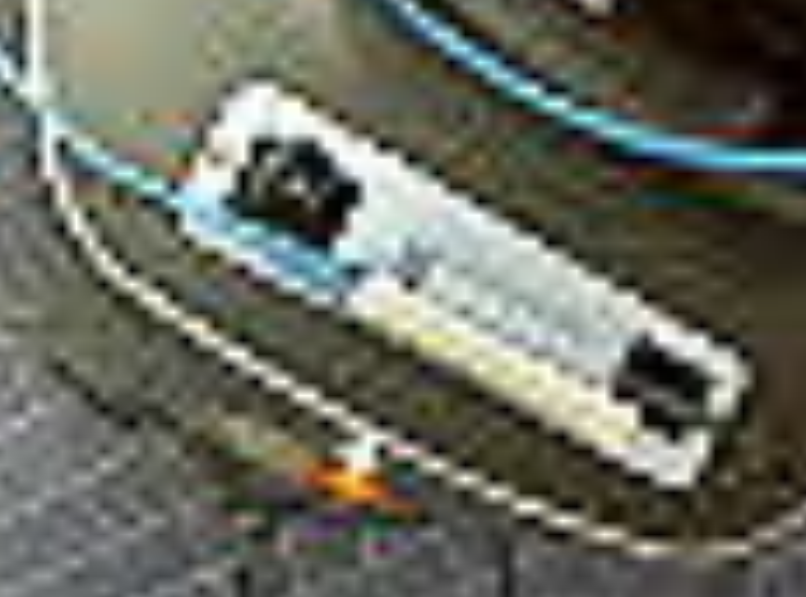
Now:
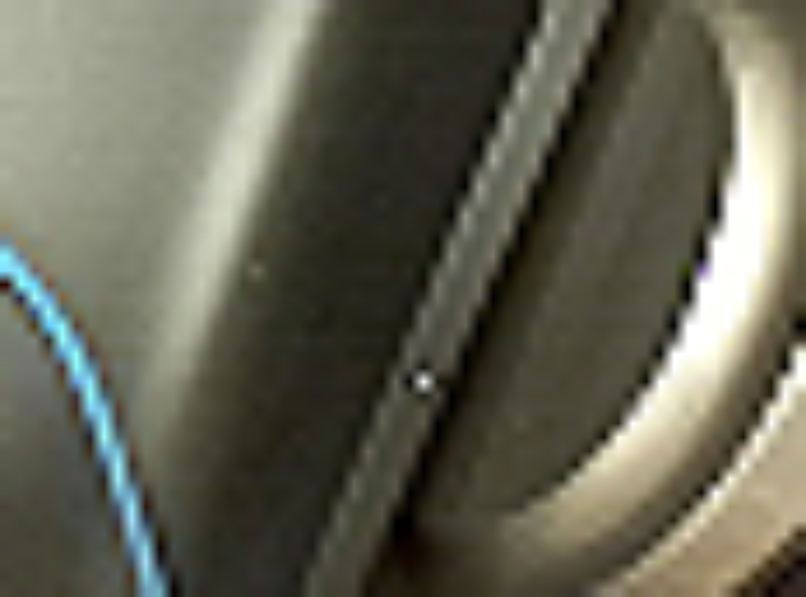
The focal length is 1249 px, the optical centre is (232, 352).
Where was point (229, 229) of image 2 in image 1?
out of view
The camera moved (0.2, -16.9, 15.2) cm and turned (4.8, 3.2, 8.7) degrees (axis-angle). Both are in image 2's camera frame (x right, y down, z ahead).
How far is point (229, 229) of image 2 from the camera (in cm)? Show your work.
In image 1: out of view, so can't triangulate
Estimated depth ≈ 24.0 cm
